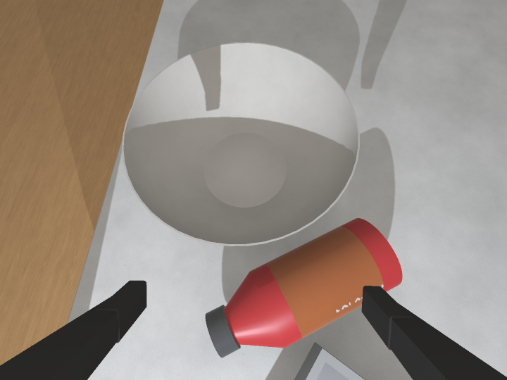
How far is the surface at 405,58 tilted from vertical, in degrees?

~90 degrees

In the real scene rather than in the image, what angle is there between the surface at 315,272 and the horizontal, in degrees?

~12 degrees

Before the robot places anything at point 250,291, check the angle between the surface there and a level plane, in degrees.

~44 degrees

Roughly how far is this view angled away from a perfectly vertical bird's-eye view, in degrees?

~22 degrees

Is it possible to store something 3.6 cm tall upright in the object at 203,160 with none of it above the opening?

yes

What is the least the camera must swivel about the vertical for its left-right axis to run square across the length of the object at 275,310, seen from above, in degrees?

~69 degrees

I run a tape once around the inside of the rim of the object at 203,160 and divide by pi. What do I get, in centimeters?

~17.0 cm

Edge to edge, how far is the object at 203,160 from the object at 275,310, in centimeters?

~1.6 cm

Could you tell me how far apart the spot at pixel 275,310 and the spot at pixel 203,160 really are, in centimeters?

~15.5 cm

